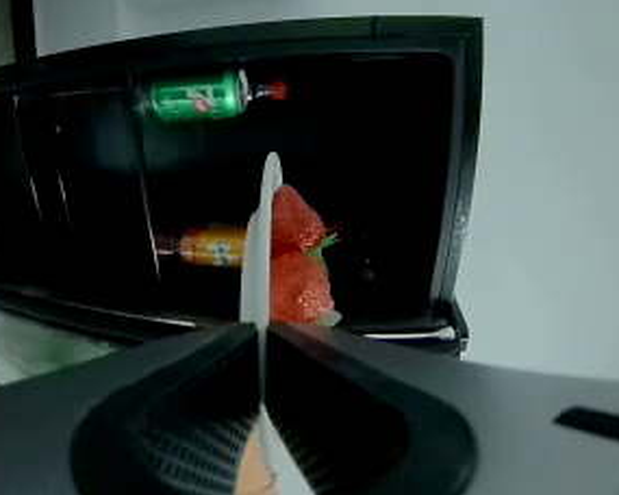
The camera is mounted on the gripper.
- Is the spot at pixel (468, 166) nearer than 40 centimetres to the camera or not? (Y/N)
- Y.
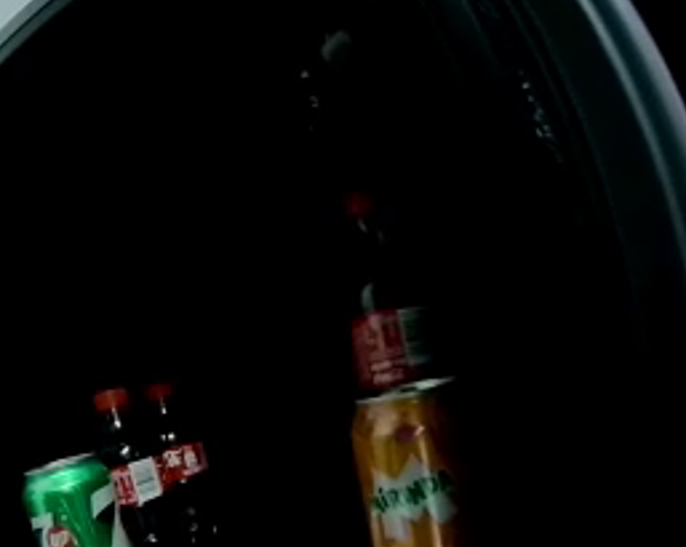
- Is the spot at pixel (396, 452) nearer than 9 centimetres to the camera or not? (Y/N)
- N.
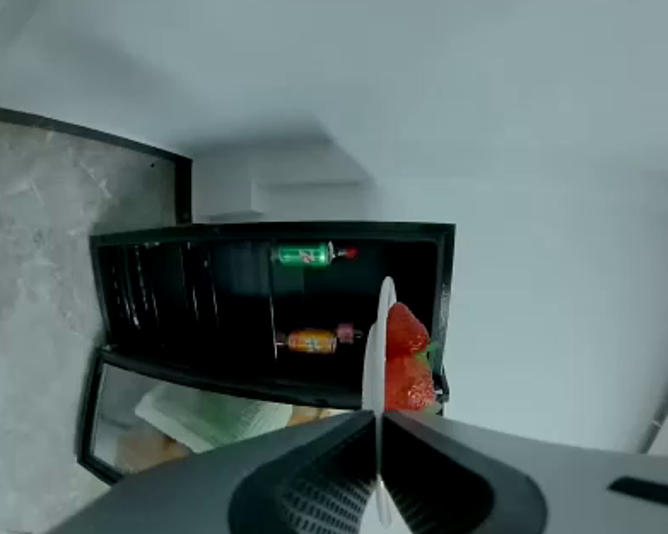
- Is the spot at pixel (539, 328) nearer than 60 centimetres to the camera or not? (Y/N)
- N.
